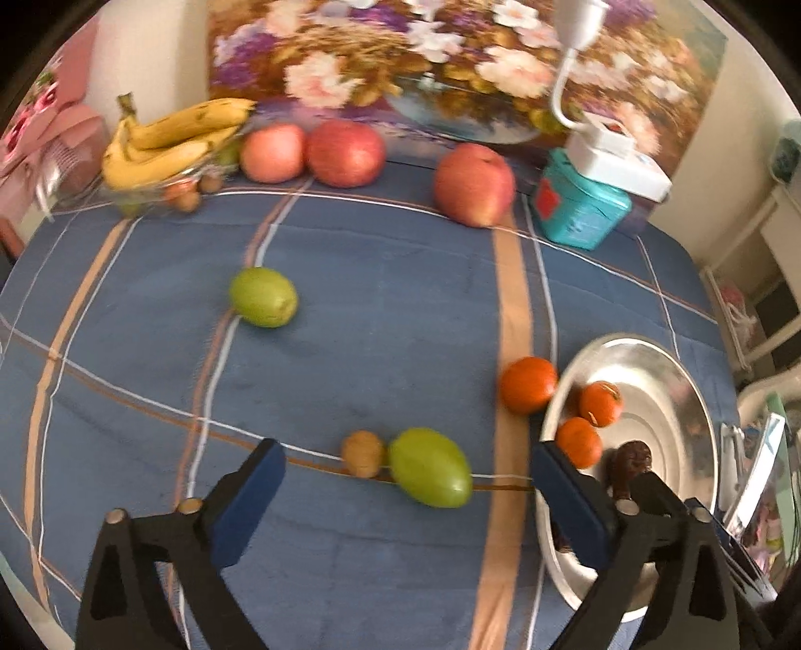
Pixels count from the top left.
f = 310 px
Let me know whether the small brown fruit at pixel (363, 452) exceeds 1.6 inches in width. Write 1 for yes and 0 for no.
0
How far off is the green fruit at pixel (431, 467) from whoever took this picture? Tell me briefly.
5.8 inches from the camera.
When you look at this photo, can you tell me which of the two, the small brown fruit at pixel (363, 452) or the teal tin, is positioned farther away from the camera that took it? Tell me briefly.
The more distant is the teal tin.
